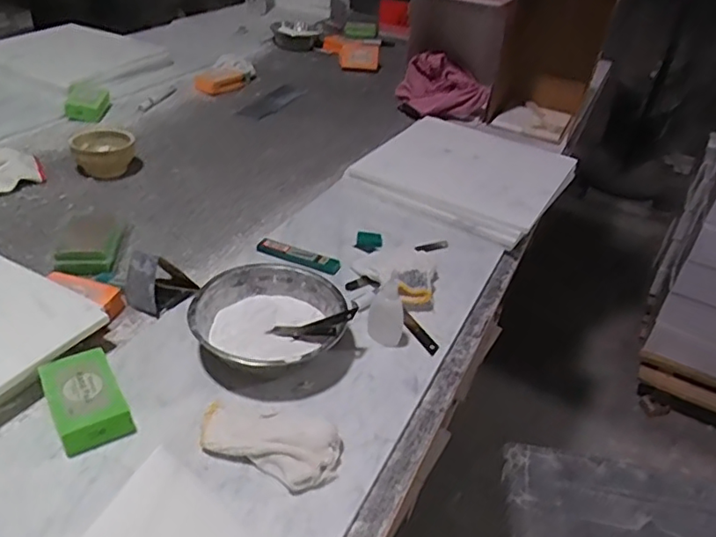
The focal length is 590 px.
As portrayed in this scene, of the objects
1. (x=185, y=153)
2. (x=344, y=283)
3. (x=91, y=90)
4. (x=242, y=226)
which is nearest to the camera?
(x=344, y=283)

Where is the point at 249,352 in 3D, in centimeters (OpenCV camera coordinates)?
(-11.4, 8.8, 61.9)

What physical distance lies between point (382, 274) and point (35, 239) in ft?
1.539

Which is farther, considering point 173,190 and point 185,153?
point 185,153

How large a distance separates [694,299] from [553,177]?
0.956 m

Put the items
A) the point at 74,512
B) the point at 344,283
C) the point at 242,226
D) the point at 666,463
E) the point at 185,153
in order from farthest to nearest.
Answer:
the point at 666,463 > the point at 185,153 > the point at 242,226 > the point at 344,283 > the point at 74,512

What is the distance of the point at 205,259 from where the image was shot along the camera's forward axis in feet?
2.587

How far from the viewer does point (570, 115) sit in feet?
4.336

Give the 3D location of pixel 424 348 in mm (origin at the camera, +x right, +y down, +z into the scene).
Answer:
(76, 92, 677)

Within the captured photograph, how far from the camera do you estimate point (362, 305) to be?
0.713m

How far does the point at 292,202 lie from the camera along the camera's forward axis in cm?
92.0

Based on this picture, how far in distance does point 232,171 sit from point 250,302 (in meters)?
0.392

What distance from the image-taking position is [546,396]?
1704 millimetres

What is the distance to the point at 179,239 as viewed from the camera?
821 millimetres

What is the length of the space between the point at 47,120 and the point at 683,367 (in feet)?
5.864

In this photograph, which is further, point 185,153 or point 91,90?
point 91,90

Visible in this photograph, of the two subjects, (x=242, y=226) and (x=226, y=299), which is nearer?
(x=226, y=299)

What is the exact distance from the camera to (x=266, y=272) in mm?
680

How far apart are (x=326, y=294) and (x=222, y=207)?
0.315 meters

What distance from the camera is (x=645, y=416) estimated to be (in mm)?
1690

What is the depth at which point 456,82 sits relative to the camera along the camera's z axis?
1.288 meters

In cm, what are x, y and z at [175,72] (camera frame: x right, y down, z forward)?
(-41.7, -44.7, 134.4)

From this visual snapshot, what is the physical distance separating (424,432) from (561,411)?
4.021ft
